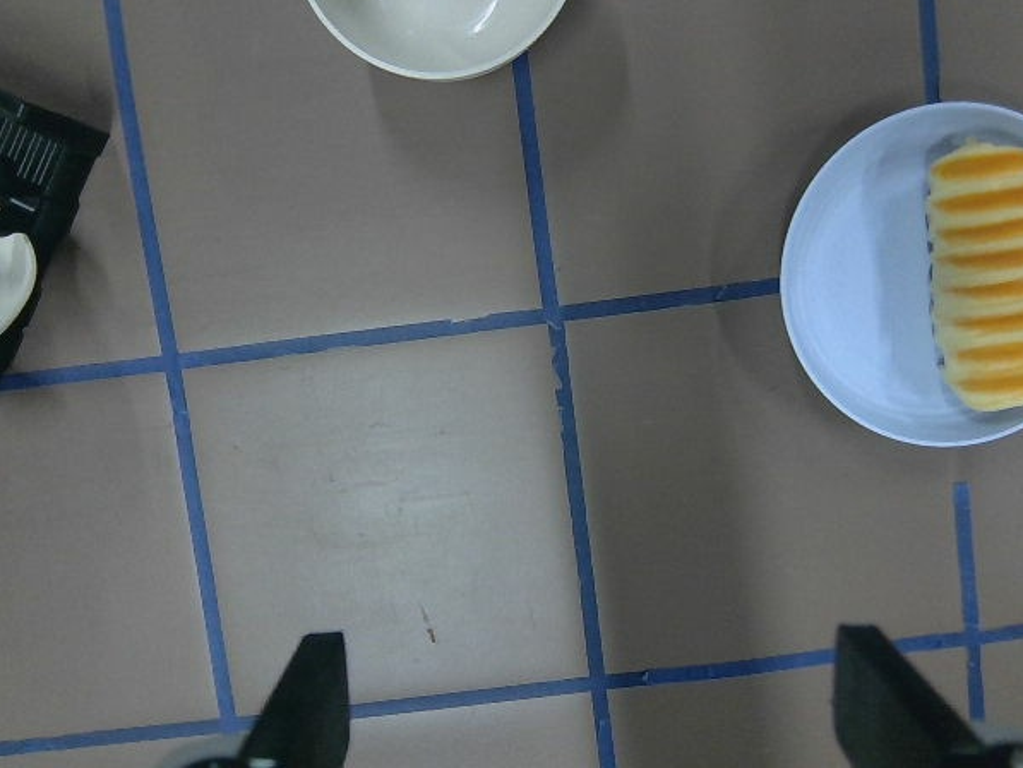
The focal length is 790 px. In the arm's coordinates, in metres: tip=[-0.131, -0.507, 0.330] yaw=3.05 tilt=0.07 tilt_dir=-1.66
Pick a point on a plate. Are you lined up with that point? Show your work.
Plate: at (852, 271)
Where the gripper would land: (548, 426)
Gap right in the picture ≈ 0.186 m
Gap up in the picture ≈ 0.092 m
Picture right, in the arm's axes = (cos(yaw), sin(yaw)) = (cos(3.05), sin(3.05)) = (-0.996, 0.091)
Picture up, in the arm's axes = (-sin(yaw), cos(yaw)) = (-0.091, -0.996)
Move = gap right × picture right + gap up × picture up = 0.186 × (-0.996, 0.091) + 0.092 × (-0.091, -0.996) = (-0.194, -0.075) m
Goal = tip + move = (-0.131, -0.507) + (-0.194, -0.075) = (-0.325, -0.582) m
Length of the move = √((-0.194)² + (-0.075)²) = 0.208 m
Lined up (within 0.02 m)? 0.208 ≥ 0.02, so no
